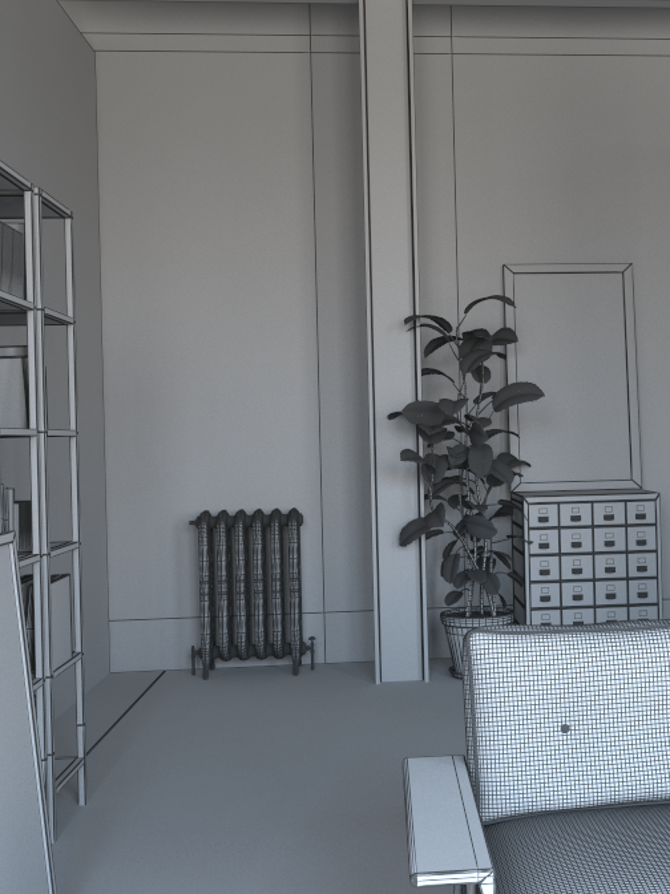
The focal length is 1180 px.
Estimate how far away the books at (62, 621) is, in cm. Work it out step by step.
Edges: (60, 573), (62, 664)
True size ≈ 32.6 cm
Size in pixels = √((62 − 60)² + (664 − 573)²) = 91 px
Distance = focal length × true size / size in pixels = 1180 × 32.6 / 91 = 422.7 cm
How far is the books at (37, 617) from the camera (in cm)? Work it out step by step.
Edges: (36, 562), (45, 675)
True size ≈ 40.7 cm
Size in pixels = √((45 − 36)² + (675 − 562)²) = 113 px
Distance = focal length × true size / size in pixels = 1180 × 40.7 / 113 = 425.0 cm
